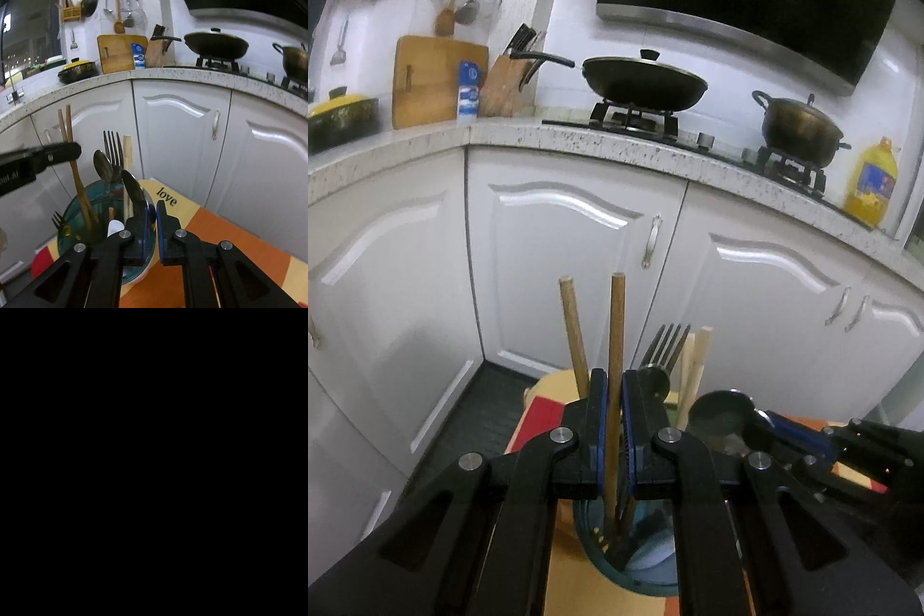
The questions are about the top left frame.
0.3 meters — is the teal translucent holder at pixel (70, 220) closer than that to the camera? yes
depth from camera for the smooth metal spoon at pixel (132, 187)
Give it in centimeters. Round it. 12 centimeters or so.
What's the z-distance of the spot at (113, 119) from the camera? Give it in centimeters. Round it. Looks like 64 centimeters.
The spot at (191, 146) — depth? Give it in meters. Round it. I'd estimate 0.59 meters.
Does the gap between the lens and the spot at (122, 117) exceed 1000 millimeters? no
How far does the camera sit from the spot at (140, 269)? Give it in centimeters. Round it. The depth is 10 centimeters.
